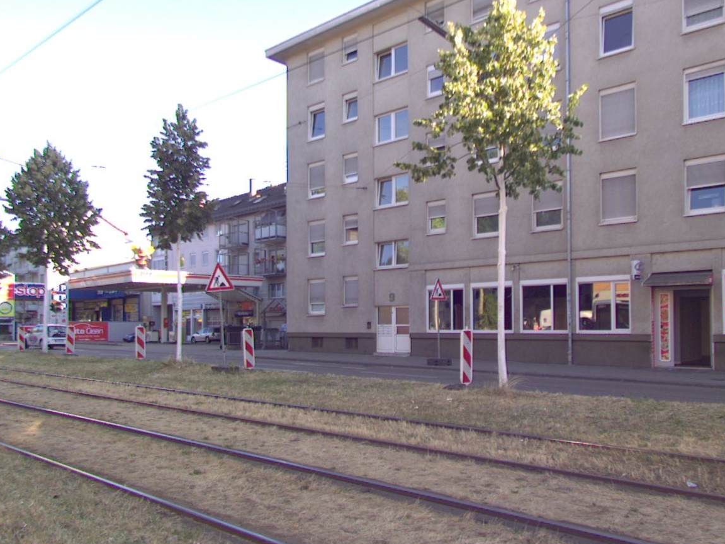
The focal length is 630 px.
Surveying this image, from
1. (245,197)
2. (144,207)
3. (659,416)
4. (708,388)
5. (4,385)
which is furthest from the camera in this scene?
(245,197)

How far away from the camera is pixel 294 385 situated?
1398 centimetres

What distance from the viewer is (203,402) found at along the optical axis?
38.6 feet

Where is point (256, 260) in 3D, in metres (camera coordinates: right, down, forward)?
(-9.81, -0.96, 58.98)

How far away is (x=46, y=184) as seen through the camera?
25.0m

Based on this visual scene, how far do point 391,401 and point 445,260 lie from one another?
561 inches

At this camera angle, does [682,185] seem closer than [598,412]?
No

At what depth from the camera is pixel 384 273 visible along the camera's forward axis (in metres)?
26.8

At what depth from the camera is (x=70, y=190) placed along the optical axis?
1029 inches

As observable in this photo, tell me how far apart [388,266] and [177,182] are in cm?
1164

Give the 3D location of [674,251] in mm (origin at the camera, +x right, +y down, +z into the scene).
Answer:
(9498, -612, 18780)

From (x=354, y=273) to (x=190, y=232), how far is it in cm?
1049

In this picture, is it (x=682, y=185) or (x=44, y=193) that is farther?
(x=44, y=193)

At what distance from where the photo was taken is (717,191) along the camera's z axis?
21842mm

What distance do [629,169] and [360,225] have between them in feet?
38.3

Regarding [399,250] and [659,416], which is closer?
[659,416]

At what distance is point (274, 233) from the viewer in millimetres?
54359

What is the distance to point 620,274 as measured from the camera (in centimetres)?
1987

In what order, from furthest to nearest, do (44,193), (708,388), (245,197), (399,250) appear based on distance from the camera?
(245,197), (399,250), (44,193), (708,388)

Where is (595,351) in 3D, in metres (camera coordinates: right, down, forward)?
(7.69, 2.52, 20.23)

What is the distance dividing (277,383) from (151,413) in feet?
14.5

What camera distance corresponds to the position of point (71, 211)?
25.6 meters

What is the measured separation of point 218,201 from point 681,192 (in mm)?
13903
